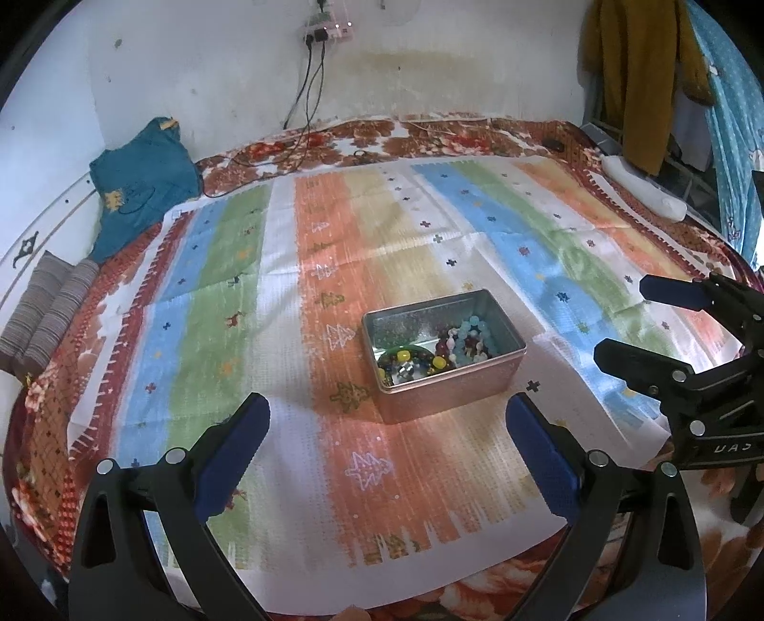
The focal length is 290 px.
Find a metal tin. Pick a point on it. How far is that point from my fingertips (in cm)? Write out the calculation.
Where the fingertips would meet: at (386, 391), depth ≈ 13.1 cm
Metal tin: at (412, 324), depth ≈ 30.7 cm
Ahead = object depth − fingertip depth = 30.7 − 13.1 = 17.6 cm
Right of the fingertips ≈ 2.7 cm
Down from the fingertips ≈ -2.5 cm
Straight-line distance = √(ahead² + right² + down²) = √(17.6² + 2.7² + (-2.5)²) = 18.0 cm
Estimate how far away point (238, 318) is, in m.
0.360
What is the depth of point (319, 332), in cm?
33.9
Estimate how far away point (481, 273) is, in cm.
40.5
